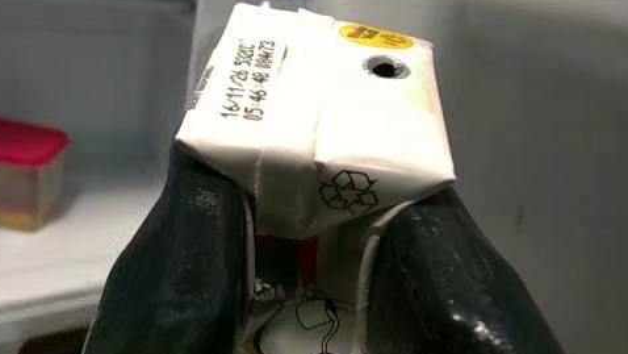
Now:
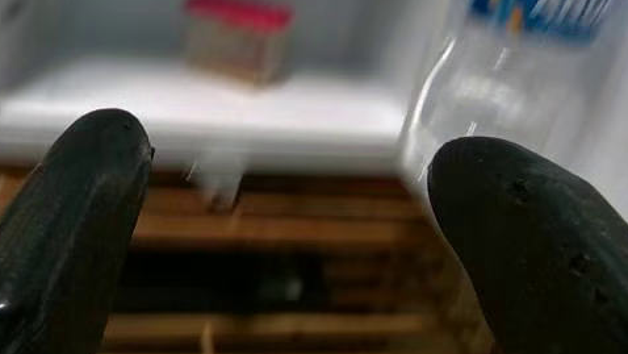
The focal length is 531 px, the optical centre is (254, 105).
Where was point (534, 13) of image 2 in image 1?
hidden
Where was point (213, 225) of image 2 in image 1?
out of view
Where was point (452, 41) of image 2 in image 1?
hidden
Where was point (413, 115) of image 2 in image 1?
hidden
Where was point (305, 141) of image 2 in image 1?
[91, 292]
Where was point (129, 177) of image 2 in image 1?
on the gripper
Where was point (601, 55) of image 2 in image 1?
hidden
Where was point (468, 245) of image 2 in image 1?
on the gripper
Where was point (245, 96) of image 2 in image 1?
[18, 243]
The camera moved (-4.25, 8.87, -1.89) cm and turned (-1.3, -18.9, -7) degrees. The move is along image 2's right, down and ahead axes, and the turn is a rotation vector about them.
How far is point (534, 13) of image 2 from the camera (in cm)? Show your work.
Match in image 1: hidden, so can't triangulate
Depth ≈ 24.1 cm
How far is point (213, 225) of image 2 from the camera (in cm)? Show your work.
Match in image 1: out of view, so can't triangulate
Depth ≈ 37.1 cm
